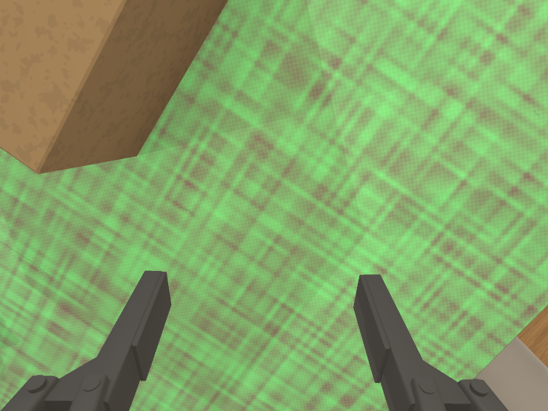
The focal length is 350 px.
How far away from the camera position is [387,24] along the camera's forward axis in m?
0.161

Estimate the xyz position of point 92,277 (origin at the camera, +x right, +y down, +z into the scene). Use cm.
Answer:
(-10.9, 4.3, 20.7)

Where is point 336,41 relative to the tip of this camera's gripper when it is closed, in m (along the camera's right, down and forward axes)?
(0.034, -0.114, 0.017)

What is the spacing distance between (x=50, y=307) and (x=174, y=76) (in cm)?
16.2

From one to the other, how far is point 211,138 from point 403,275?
4.96 inches

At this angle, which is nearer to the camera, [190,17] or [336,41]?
[190,17]

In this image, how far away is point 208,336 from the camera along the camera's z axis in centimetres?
20.9

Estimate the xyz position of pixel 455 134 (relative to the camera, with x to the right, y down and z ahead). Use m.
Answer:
(0.088, -0.035, 0.169)

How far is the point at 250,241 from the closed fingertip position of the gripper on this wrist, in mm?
48

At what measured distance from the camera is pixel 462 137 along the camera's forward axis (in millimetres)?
169

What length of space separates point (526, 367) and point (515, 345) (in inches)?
1.48

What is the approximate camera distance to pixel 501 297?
18.5 centimetres

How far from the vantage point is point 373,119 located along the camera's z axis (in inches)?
6.74

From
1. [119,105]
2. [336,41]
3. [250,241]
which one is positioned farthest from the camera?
[250,241]

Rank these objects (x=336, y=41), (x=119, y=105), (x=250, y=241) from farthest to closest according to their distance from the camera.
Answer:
1. (x=250, y=241)
2. (x=336, y=41)
3. (x=119, y=105)

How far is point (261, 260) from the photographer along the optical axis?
194 millimetres

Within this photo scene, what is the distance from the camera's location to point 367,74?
0.167m

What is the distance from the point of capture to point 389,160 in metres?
0.175

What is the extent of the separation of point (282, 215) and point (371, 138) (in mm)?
60

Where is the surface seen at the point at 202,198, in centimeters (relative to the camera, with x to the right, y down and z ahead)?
(-3.9, -0.4, 18.9)

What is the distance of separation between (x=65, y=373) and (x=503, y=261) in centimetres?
27.1

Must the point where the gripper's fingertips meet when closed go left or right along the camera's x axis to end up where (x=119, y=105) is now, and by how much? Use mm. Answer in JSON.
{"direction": "left", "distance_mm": 57}

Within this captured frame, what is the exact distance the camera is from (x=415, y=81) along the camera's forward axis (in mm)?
165

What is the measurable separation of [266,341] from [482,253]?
12.8 cm

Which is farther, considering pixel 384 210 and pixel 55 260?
pixel 55 260

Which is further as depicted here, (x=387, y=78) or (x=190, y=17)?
(x=387, y=78)
